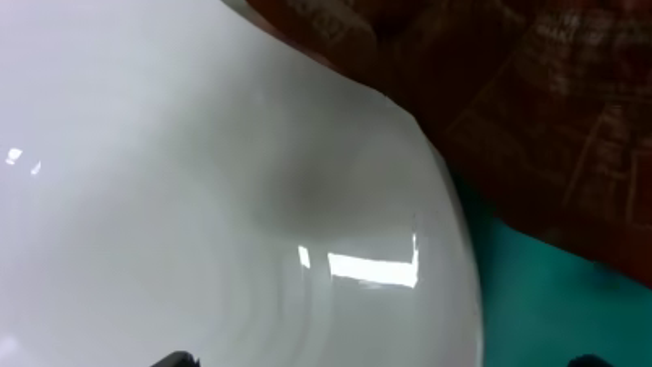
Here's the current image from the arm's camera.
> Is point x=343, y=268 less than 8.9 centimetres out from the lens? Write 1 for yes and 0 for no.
0
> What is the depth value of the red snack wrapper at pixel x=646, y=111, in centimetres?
Roughly 6.5 centimetres.
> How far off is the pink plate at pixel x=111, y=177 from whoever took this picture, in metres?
Roughly 0.133 metres.
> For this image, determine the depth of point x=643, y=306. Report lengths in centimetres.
Roughly 10.4 centimetres.
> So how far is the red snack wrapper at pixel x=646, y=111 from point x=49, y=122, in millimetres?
Roughly 128 millimetres.
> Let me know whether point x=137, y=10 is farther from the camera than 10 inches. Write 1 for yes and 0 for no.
0
